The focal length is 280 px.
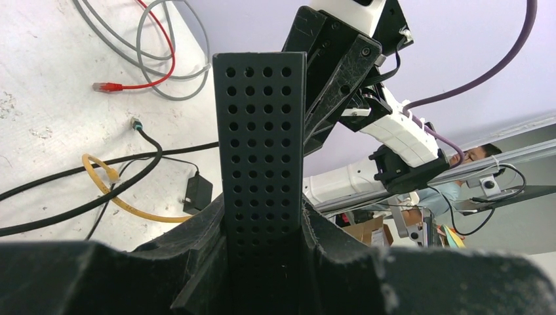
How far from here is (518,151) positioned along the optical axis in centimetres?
78.0

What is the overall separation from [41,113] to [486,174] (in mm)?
1023

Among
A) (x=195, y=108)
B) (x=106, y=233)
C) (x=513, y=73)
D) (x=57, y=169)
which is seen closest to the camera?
(x=57, y=169)

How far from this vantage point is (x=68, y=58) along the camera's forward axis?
1.462ft

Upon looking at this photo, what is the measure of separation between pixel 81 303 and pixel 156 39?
0.723 m

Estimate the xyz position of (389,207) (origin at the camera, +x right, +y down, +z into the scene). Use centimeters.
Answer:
(38.5, 15.7, 96.7)

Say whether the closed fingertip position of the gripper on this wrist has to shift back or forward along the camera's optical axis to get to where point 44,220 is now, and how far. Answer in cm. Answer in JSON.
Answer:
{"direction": "forward", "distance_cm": 20.0}

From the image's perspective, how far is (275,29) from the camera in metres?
0.764

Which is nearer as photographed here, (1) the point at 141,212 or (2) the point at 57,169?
(2) the point at 57,169

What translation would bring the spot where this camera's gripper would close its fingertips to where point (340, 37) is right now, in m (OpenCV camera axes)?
(0.056, -0.115, 0.075)

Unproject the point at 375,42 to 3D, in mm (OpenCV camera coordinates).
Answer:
(74, -88, 211)

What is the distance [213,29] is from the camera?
0.799 meters

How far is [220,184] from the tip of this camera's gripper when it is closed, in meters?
0.538

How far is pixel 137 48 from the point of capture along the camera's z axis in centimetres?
50.6

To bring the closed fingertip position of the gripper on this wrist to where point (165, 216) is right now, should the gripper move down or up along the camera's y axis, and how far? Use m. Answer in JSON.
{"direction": "down", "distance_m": 0.082}

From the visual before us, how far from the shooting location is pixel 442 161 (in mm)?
477

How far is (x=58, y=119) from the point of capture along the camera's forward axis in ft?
1.323

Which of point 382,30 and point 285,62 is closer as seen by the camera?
point 285,62

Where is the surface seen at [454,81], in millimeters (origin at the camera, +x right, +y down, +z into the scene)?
(501, -225, 789)

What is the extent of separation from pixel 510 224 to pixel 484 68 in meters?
2.402

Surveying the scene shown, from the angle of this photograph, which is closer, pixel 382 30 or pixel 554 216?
pixel 382 30

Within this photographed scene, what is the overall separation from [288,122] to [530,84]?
0.995 metres

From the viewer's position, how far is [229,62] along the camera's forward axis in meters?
0.075

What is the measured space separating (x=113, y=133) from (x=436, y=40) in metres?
0.791

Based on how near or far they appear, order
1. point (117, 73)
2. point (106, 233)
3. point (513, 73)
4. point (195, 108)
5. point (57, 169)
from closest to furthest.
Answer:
point (57, 169) < point (106, 233) < point (117, 73) < point (195, 108) < point (513, 73)

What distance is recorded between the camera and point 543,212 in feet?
7.928

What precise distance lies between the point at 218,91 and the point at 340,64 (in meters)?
0.166
